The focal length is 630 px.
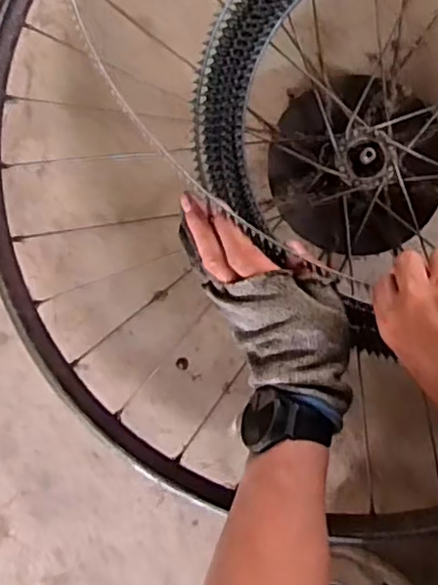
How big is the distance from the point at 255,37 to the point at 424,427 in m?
0.387

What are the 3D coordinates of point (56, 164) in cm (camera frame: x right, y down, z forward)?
(-15.0, -12.3, 61.9)

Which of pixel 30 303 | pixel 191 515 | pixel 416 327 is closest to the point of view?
pixel 416 327

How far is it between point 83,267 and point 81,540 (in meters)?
0.261

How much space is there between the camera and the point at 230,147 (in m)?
0.491

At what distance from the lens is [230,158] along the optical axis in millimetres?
492

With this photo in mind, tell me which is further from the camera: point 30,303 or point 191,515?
point 191,515

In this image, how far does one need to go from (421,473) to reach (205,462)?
206 millimetres

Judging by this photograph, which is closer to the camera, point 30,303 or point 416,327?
point 416,327

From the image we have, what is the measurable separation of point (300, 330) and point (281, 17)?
0.241 m

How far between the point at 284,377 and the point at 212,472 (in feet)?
0.637

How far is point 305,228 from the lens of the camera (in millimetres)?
556

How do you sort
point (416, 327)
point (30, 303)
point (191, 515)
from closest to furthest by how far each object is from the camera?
point (416, 327) < point (30, 303) < point (191, 515)

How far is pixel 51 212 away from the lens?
2.032ft

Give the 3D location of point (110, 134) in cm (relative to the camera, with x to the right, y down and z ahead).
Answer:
(-9.8, -15.1, 60.6)

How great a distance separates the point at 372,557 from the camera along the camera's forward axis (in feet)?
1.955

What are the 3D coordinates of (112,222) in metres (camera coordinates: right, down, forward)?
(-0.097, -0.069, 0.618)

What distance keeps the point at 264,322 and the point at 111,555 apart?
0.316m

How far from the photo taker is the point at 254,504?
44.3 cm

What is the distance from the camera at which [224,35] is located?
0.485m

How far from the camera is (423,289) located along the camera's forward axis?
0.404 metres

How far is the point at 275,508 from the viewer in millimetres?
432
